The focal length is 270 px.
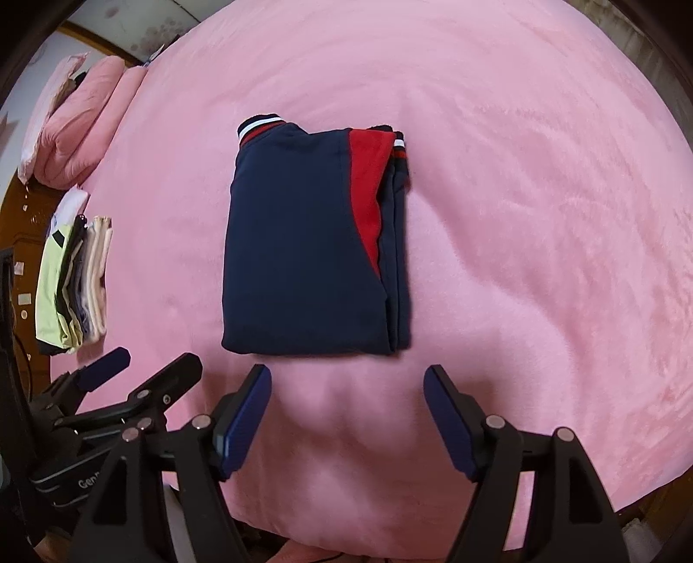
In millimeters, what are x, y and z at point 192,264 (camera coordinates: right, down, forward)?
(-170, -36, 256)

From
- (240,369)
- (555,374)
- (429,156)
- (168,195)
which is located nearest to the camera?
(555,374)

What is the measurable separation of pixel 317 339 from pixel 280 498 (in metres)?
0.170

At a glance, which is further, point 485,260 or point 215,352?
point 215,352

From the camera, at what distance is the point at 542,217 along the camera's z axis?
0.137 m

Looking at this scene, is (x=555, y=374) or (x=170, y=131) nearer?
(x=555, y=374)

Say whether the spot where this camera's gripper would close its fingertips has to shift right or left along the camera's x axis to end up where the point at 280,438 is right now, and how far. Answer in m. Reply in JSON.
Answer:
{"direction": "left", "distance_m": 0.057}

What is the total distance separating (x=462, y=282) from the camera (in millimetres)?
160

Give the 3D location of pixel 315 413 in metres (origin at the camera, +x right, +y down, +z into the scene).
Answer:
(-0.024, 0.090, 0.191)

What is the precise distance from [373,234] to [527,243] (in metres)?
0.104

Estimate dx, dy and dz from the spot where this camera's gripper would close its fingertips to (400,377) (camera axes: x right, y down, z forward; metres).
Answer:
(0.035, 0.017, 0.041)

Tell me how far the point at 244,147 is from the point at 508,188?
8.08 inches

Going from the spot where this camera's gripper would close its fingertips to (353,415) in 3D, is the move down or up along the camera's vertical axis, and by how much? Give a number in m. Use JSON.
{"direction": "down", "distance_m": 0.049}

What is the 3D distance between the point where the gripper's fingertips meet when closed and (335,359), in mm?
59

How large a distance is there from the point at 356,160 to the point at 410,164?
0.042 m

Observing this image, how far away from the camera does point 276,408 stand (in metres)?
0.203

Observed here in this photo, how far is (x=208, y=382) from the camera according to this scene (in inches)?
9.30

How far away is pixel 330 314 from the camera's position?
0.573 feet

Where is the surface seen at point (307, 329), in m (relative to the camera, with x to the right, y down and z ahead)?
(-0.027, 0.022, 0.179)

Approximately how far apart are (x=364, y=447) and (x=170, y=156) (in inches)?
18.70

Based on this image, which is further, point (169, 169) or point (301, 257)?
point (169, 169)

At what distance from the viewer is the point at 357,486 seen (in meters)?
0.174

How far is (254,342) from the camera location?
191mm

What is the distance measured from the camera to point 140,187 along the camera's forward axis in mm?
351

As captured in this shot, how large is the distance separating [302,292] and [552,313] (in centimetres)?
16.9

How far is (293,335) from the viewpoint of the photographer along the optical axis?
0.182 meters

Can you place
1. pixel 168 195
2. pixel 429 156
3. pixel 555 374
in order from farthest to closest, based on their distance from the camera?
pixel 168 195, pixel 429 156, pixel 555 374
